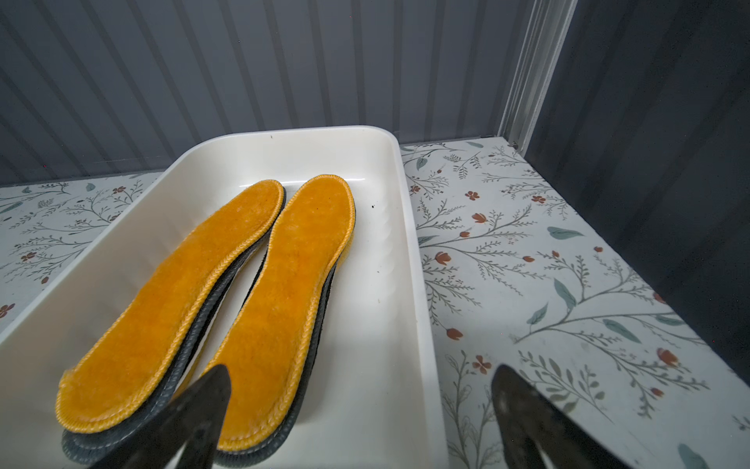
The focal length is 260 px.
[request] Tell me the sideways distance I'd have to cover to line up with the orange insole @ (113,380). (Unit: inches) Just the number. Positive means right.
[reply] -6.1
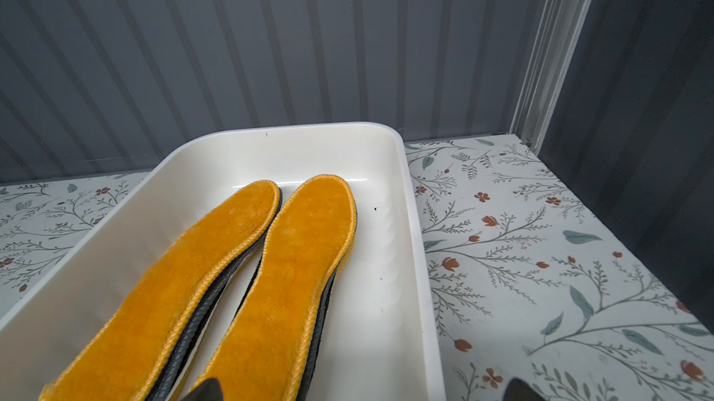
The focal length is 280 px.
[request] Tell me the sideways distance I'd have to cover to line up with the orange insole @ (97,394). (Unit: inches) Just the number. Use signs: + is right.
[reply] -6.1
